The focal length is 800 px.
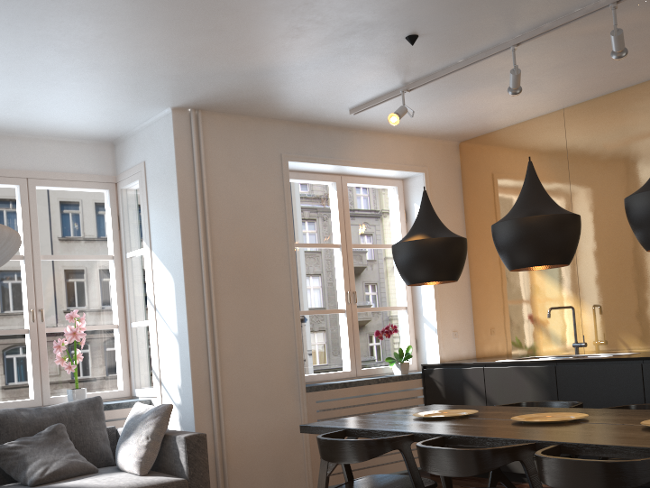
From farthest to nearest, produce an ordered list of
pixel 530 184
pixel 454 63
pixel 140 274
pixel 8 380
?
pixel 8 380
pixel 140 274
pixel 454 63
pixel 530 184

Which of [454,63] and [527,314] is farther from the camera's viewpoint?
[527,314]

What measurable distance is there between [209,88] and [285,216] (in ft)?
3.91

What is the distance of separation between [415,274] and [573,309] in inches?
90.4

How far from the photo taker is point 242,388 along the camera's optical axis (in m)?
5.47

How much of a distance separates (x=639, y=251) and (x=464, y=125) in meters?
1.70

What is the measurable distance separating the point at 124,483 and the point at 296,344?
185cm

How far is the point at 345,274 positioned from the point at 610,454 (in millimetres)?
3709

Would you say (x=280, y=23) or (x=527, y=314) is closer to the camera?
(x=280, y=23)

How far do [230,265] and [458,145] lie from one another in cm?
268

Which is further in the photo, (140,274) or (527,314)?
(140,274)

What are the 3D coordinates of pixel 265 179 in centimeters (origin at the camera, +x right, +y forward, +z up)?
(-44, 586, 47)

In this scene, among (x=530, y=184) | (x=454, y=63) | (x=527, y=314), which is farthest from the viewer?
(x=527, y=314)

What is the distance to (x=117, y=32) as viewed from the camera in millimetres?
4128

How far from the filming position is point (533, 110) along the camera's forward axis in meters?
6.41

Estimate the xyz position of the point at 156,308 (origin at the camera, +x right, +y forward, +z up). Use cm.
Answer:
(-121, 563, -46)

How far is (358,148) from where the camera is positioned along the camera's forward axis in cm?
648

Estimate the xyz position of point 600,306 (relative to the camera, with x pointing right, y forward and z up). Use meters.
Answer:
(2.06, 6.11, -0.47)

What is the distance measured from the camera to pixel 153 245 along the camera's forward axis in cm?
567

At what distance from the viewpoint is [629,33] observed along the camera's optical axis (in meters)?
4.92

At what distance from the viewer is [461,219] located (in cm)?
713

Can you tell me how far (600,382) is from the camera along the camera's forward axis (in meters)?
5.30

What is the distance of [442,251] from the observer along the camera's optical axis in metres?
4.28
